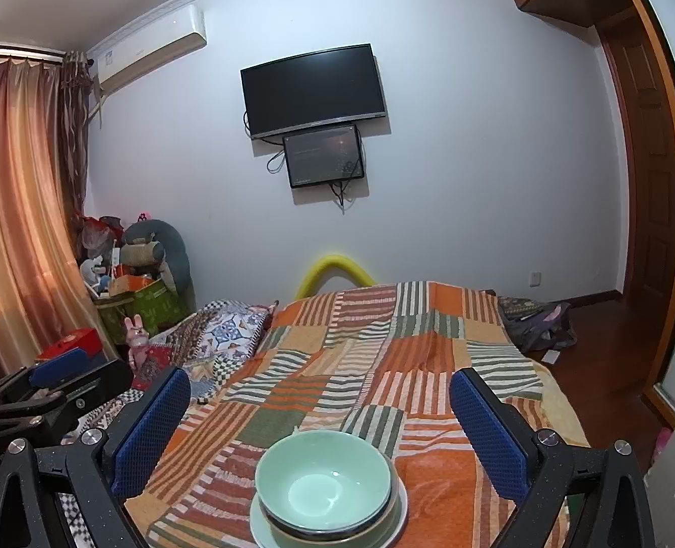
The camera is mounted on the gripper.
Which is further off, the spot at x=215, y=482 or the spot at x=501, y=69?
The spot at x=501, y=69 is farther.
need distance the spot at x=465, y=250 to the spot at x=504, y=270
Somewhere around 0.30 metres.
From the camera, how far is the spot at x=62, y=187?
Depth: 1.39 metres.
depth of the spot at x=465, y=250
Its depth is about 1.68 metres.
i need the depth for the spot at x=277, y=166
The depth is 1.63 metres.
